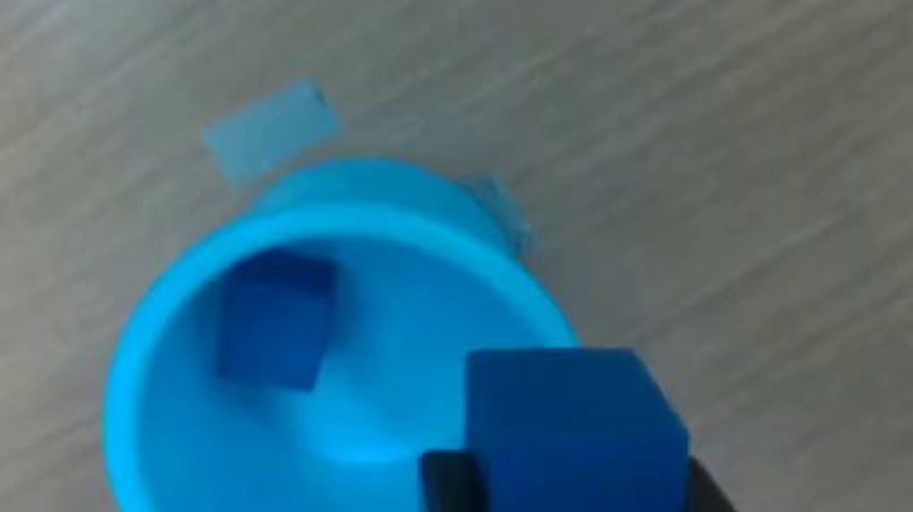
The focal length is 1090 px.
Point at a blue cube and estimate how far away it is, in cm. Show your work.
Location: (580, 446)
Edges: (477, 458), (686, 458)
Span in pixels = 686 - 477 = 209 px
Actual span ≈ 2.6 cm
Distance = focal length * actual span / span in pixels = 1090 * 2.6 / 209 = 13.6 cm
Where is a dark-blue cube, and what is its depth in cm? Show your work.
Location: (278, 298)
Edges: (221, 310), (329, 326)
Span in pixels = sqrt((329 - 221)^2 + (326 - 310)^2) = 109 px
Actual span ≈ 2.6 cm
Distance = focal length * actual span / span in pixels = 1090 * 2.6 / 109 = 26.0 cm
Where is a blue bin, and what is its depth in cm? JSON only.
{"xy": [233, 473], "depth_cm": 25.6}
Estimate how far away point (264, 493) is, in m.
0.26
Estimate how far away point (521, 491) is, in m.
0.14
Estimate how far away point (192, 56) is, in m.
0.28
